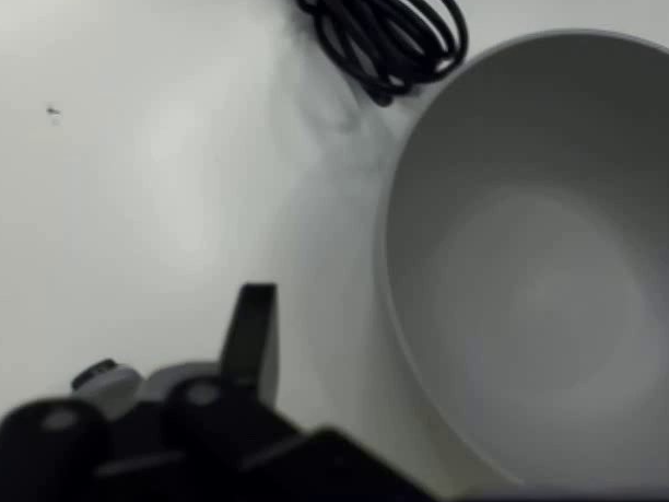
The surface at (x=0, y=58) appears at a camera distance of 31.8 cm.
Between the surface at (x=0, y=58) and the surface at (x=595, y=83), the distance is 23.6 cm.
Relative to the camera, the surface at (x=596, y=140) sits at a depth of 33.4 cm.
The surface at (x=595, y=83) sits 31.3 cm from the camera.
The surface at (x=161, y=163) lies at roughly 32.1 cm from the camera.
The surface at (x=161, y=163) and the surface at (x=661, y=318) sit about 21.9 cm from each other.
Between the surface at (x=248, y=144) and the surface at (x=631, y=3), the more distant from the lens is the surface at (x=631, y=3).
